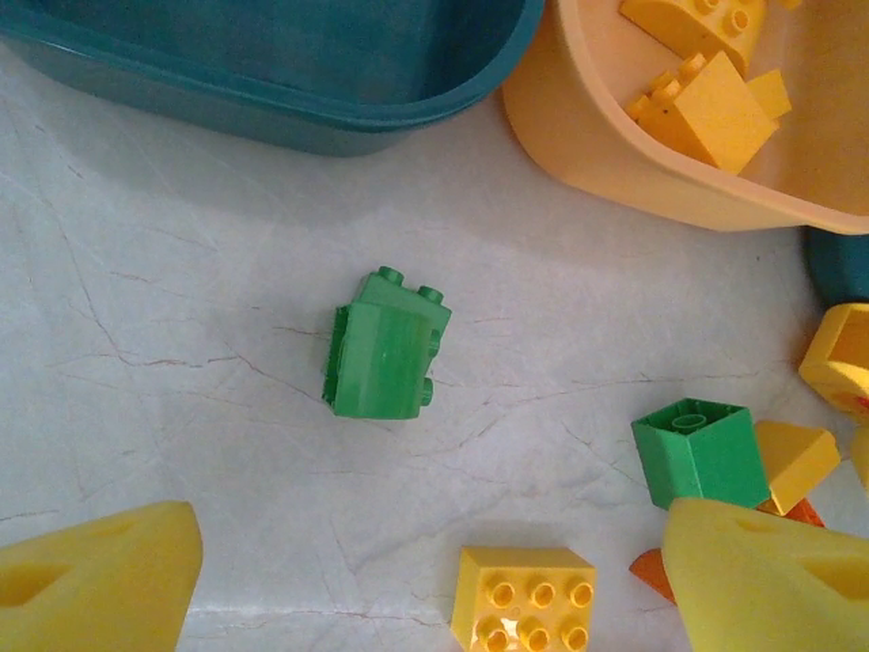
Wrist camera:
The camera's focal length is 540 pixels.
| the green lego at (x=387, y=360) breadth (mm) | 32 |
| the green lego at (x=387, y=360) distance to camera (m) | 0.151 |
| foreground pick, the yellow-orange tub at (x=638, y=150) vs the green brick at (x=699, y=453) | yellow-orange tub |
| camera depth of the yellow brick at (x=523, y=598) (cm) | 18.8 |
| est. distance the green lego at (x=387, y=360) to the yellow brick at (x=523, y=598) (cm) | 10.4 |
